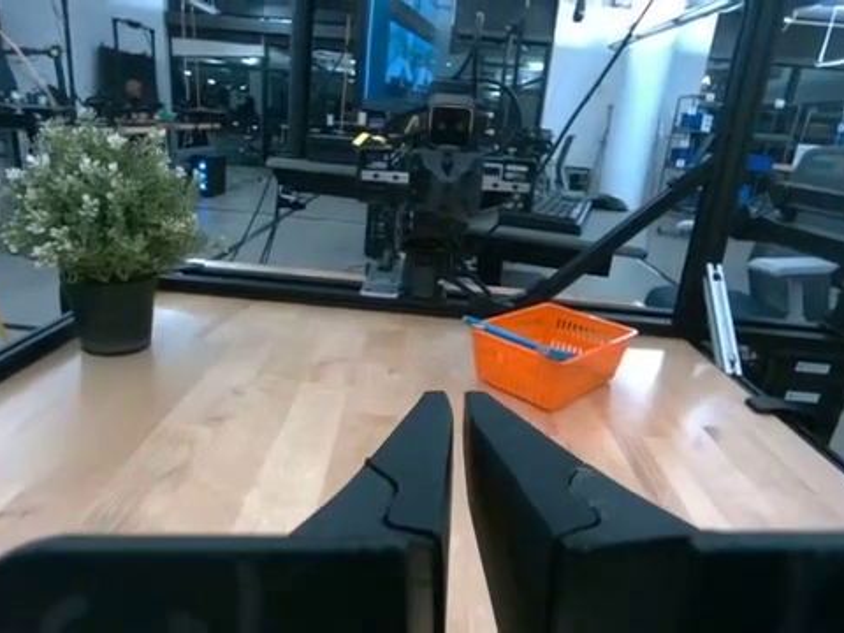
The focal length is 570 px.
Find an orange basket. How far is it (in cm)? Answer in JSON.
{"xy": [547, 380], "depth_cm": 52.0}
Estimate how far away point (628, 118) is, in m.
3.692
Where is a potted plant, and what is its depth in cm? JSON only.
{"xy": [94, 213], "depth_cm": 46.8}
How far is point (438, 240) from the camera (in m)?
0.760
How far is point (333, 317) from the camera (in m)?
0.729
